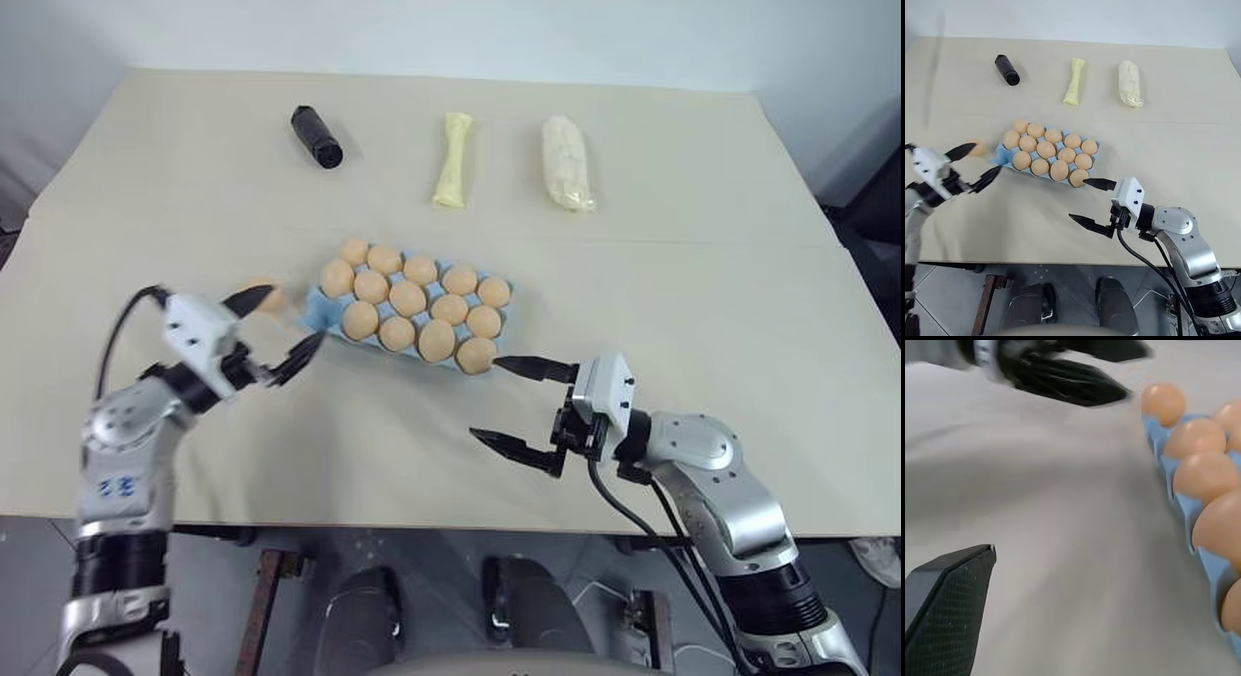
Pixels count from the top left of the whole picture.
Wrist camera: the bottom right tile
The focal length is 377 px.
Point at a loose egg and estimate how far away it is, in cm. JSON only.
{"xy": [1163, 403], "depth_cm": 36.5}
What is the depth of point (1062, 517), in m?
0.249
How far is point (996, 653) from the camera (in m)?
0.165
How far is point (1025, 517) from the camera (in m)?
0.248
